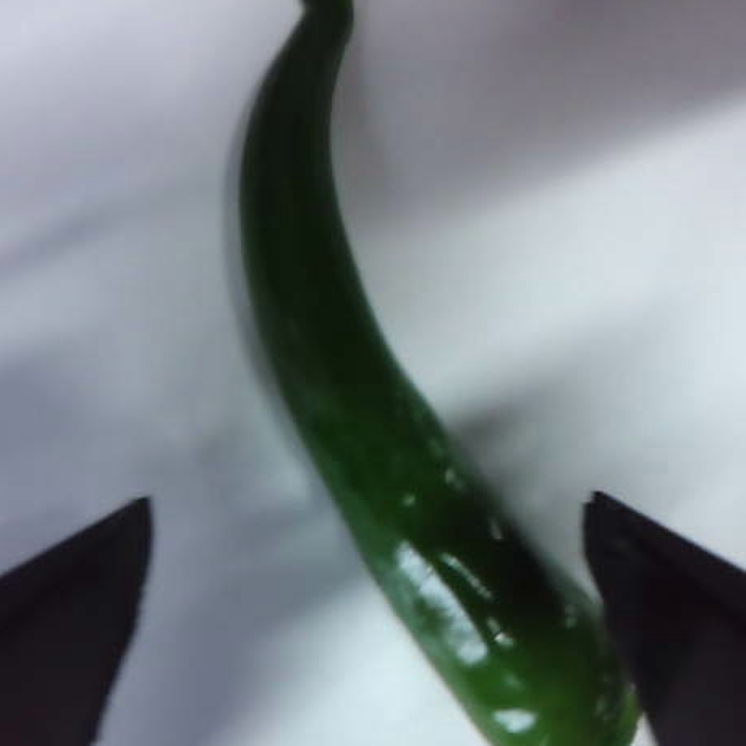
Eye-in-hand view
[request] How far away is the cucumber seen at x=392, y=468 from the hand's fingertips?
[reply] 12 millimeters
